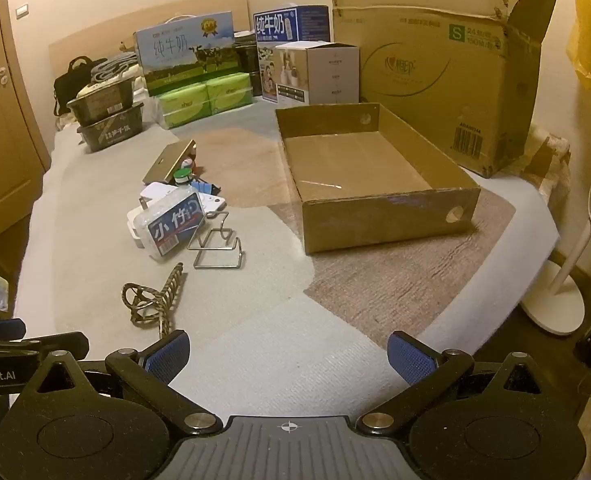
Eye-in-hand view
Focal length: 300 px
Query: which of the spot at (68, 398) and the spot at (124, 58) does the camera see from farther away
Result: the spot at (124, 58)
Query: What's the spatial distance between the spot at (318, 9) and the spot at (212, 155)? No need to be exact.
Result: 44 centimetres
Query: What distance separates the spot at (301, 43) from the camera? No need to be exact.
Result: 55 centimetres
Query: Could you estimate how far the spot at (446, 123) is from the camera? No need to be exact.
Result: 46 centimetres
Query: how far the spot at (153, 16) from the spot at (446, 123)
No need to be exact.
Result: 181 centimetres
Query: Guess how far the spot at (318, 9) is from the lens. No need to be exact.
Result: 56 centimetres
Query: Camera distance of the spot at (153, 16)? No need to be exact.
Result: 131 centimetres
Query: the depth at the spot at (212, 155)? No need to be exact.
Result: 56 centimetres
